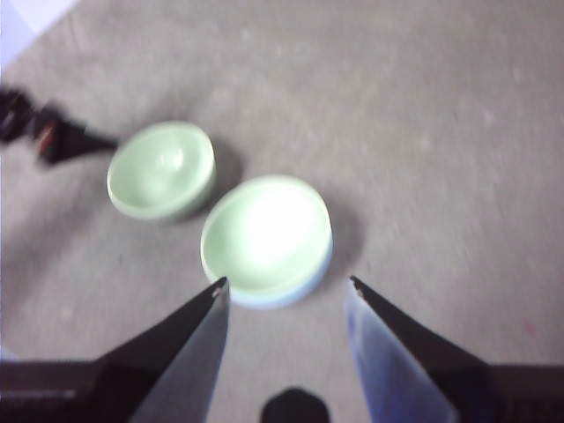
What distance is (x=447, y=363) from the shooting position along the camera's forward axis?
0.263ft

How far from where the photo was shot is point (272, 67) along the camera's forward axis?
61.7 centimetres

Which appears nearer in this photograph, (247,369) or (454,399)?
(454,399)

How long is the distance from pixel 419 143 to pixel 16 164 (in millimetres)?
593

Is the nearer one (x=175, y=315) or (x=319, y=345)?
(x=175, y=315)

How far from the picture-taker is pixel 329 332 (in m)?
0.407

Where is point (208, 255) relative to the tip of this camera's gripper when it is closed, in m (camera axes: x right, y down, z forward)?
(-0.085, 0.022, 0.287)

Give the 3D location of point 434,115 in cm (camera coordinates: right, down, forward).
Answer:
(18.8, -12.3, 51.5)

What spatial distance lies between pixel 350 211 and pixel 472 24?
356 mm

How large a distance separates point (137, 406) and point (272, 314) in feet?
1.210

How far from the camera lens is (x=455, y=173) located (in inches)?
18.37

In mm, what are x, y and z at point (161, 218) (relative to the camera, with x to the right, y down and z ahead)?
(-150, 10, 468)

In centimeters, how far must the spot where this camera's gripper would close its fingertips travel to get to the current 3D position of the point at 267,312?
30.9

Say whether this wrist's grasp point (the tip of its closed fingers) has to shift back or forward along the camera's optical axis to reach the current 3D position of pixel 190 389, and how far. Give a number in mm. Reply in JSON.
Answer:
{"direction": "back", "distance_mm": 41}

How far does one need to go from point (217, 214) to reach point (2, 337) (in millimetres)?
297

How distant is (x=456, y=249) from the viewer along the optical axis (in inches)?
16.60

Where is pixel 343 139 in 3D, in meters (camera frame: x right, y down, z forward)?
(0.071, -0.093, 0.523)

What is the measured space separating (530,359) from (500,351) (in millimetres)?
25

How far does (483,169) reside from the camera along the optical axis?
46.2cm

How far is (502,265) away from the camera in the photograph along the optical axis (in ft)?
1.331

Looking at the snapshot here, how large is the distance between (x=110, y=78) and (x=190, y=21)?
6.94 inches

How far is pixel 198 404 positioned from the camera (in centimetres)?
10.0

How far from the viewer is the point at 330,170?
19.81 inches

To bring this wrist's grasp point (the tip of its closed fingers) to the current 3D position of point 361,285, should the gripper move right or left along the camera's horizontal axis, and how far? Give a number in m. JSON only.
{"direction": "right", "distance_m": 0.022}

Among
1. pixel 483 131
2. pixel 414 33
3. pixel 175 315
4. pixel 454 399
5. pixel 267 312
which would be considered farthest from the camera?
pixel 414 33

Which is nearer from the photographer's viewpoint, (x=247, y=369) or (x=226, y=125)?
(x=247, y=369)

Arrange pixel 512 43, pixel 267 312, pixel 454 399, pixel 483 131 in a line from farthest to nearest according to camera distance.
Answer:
pixel 512 43 > pixel 483 131 > pixel 267 312 > pixel 454 399
